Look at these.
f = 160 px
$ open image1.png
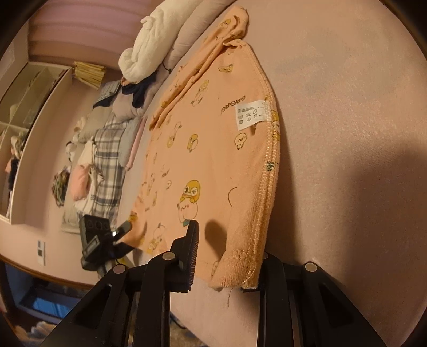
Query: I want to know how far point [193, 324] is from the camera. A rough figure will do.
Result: 106 mm, roughly.
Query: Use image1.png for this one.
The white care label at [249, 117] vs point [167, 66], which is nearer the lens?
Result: The white care label at [249, 117] is closer to the camera.
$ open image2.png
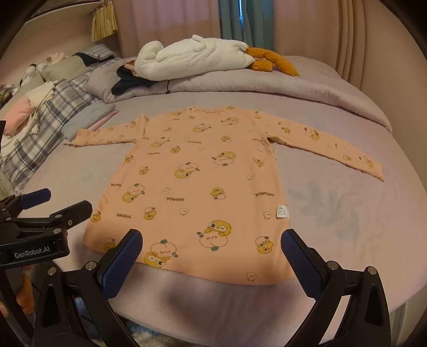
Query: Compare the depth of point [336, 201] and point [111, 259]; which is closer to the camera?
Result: Pretty sure it's point [111, 259].
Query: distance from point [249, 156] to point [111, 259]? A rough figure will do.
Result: Just about 303 mm.
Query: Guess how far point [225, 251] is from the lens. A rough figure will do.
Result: It's about 209 mm away.
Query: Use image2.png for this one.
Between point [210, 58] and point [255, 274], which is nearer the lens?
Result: That's point [255, 274].
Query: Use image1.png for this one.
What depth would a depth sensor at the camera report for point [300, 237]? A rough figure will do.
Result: It's roughly 67 mm from the lens.
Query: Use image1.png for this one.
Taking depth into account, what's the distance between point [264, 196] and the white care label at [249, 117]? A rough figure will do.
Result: approx 58 mm
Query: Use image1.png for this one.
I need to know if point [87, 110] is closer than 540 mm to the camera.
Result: No
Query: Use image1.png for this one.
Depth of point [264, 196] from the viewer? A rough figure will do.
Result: 78 mm.
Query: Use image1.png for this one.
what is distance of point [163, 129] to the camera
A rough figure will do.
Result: About 326 mm.
